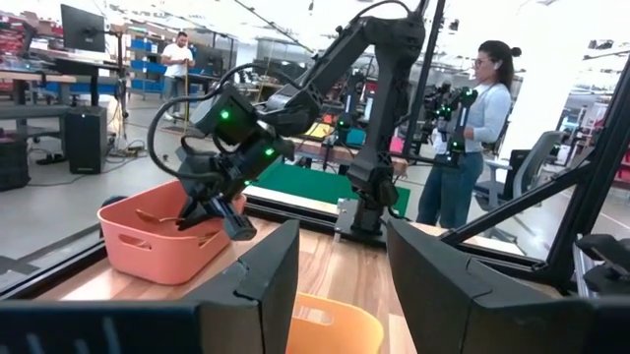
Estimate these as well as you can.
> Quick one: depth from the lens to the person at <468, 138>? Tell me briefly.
Estimated at 1.73 meters.
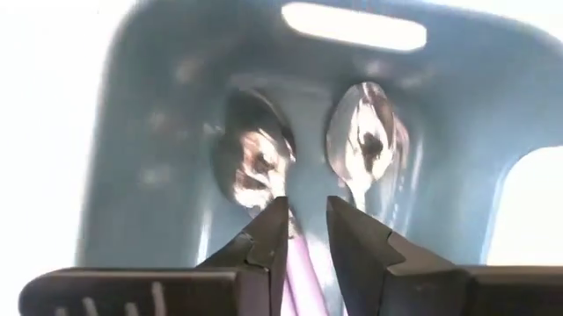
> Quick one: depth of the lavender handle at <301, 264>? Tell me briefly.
Estimated at 0.15 meters.
